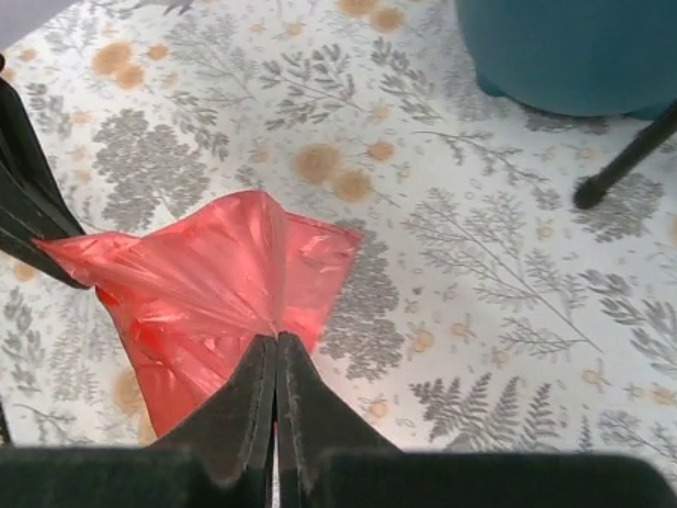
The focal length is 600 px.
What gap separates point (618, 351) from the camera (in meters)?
0.402

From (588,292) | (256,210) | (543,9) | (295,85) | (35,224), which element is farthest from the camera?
(295,85)

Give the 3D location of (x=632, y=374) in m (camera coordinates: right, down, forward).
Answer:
(0.188, 0.077, 0.395)

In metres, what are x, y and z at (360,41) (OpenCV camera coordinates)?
(0.019, -0.195, 0.555)

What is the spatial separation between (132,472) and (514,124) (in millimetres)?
493

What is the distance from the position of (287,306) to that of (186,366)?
0.922ft

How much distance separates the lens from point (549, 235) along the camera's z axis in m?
0.444

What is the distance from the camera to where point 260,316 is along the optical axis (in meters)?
0.174

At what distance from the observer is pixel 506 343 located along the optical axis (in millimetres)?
418

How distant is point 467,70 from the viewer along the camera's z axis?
20.40 inches

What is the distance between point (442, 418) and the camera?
0.405 m

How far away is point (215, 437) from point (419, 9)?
1.788 ft

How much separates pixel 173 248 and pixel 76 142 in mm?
463

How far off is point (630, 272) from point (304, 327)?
230 mm

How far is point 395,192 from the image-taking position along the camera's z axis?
48.3cm

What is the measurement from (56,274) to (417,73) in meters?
0.415

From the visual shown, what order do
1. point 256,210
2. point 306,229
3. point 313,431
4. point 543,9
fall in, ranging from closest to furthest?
point 313,431
point 256,210
point 543,9
point 306,229

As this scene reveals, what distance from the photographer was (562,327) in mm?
415

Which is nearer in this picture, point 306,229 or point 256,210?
point 256,210

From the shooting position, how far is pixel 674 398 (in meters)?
0.385

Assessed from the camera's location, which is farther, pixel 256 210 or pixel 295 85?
pixel 295 85

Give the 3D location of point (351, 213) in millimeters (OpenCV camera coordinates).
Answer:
(9, -32, 483)

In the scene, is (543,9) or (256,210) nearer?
(256,210)
